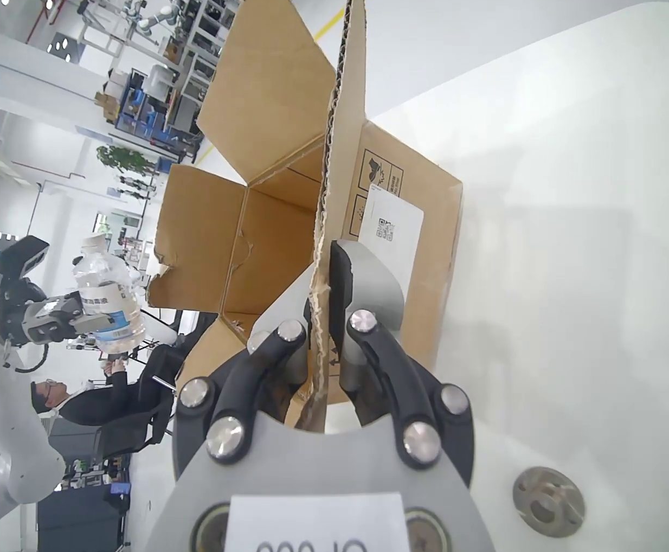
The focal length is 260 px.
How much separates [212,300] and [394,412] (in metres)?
0.404

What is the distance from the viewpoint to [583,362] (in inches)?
8.38

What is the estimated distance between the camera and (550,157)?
24.9 centimetres

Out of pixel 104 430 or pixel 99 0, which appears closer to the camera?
pixel 104 430

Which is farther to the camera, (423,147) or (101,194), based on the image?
(101,194)

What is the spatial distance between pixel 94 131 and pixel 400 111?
6548 mm

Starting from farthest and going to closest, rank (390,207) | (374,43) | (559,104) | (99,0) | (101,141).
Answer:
(101,141)
(99,0)
(374,43)
(559,104)
(390,207)

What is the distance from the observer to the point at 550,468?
0.713ft

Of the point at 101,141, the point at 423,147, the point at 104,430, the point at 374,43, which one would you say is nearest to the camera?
the point at 423,147

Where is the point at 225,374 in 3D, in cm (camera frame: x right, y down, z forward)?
(-3.2, 2.9, 7.7)

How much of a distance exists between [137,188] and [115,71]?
215.9 cm

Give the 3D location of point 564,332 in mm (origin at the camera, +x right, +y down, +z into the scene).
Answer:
(206, 51, 225)

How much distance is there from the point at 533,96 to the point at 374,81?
4.718 ft

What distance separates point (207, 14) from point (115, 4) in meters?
1.506

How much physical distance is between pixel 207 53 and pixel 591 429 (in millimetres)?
5348

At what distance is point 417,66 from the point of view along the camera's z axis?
1170 millimetres

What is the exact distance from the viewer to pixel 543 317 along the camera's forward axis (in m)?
0.240

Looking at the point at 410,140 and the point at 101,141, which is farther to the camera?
the point at 101,141

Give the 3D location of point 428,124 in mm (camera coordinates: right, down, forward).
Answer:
(138, -224, 368)

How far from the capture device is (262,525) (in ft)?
0.152

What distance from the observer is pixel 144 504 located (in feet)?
11.107

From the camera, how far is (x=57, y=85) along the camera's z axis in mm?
3903

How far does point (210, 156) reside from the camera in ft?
12.415
